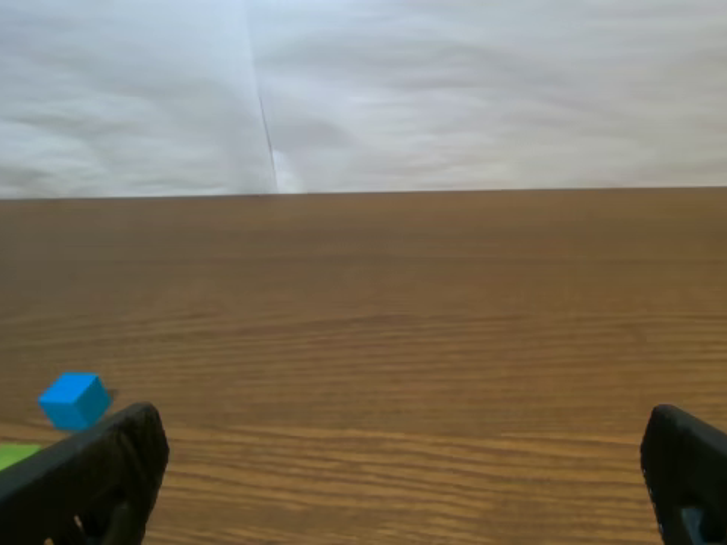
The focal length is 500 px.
Q: Of the right or left border of the picture, which does the green cube at (5, 448) sit away from? Format: JSON
A: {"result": "right"}
Q: To move the blue cube at (76, 400) off the picture by the shortest route, should it be slid right or left? Format: JSON
A: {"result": "left"}
